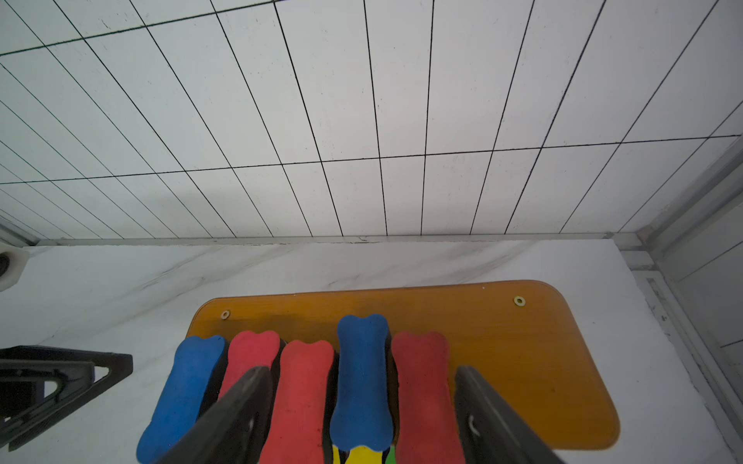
Q1. From fingertips to the red eraser at (429, 443), what's the distance? A rough figure will do.
A1. 8 cm

Q2. From fingertips to the blue eraser at (362, 418), what's the distance? A rough figure will do.
A2. 7 cm

